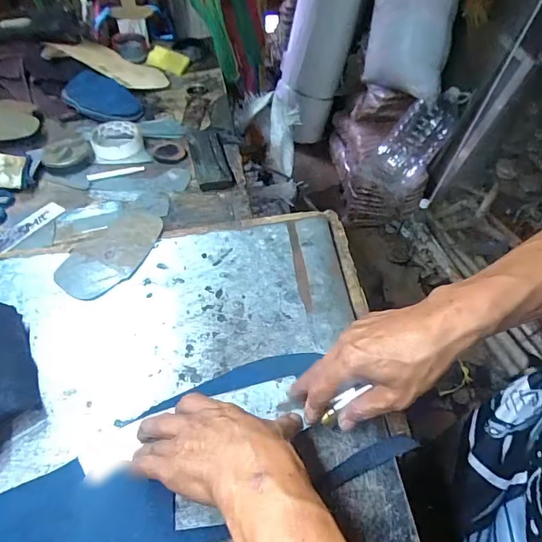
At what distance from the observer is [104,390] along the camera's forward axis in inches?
17.32

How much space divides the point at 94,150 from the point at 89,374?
1.385 feet

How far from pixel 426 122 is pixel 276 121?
84.8cm

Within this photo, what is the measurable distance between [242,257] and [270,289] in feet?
0.195

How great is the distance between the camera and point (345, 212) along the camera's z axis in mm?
1924

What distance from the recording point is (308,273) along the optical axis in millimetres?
518

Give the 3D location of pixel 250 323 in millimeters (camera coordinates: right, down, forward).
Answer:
(-23, 59, 481)

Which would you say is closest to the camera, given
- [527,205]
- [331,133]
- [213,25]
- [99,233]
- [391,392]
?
[391,392]

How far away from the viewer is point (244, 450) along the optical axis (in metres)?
0.275

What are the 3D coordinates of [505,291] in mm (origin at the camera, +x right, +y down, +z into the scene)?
(173, 15, 319)

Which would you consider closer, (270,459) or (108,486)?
(270,459)

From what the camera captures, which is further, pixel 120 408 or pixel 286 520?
pixel 120 408

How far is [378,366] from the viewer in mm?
333

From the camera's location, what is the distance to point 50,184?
2.249 feet

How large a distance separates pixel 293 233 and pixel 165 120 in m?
0.446

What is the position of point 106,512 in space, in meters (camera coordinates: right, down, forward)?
(-0.137, 0.201, 0.360)

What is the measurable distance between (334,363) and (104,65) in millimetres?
842

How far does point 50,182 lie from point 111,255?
9.30 inches

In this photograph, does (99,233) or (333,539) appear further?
(99,233)

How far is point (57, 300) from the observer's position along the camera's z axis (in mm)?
513

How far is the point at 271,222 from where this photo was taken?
22.37 inches

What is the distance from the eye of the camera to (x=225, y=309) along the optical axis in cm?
49.4

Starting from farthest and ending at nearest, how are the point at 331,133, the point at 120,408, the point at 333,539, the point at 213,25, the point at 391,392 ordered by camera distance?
the point at 331,133, the point at 213,25, the point at 120,408, the point at 391,392, the point at 333,539
